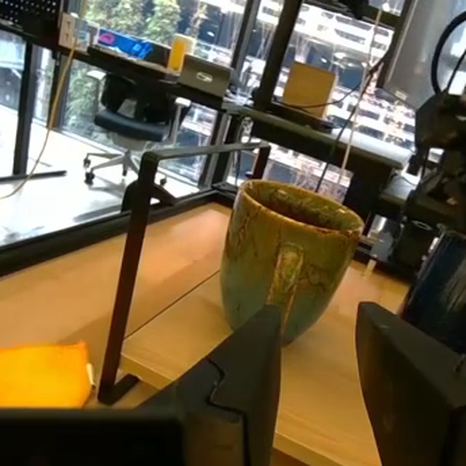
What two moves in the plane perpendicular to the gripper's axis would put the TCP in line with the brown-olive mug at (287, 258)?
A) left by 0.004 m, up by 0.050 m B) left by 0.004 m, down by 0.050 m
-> B) left by 0.004 m, down by 0.050 m
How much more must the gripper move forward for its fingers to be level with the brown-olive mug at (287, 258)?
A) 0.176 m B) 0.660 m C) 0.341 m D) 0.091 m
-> A) 0.176 m
